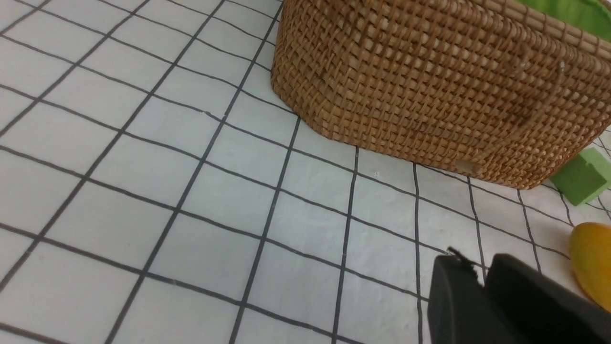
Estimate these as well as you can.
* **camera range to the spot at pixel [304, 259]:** 23.2 cm
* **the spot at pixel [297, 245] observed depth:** 23.6 cm
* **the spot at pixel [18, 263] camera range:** 18.0 cm
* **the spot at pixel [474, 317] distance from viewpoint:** 8.3 cm
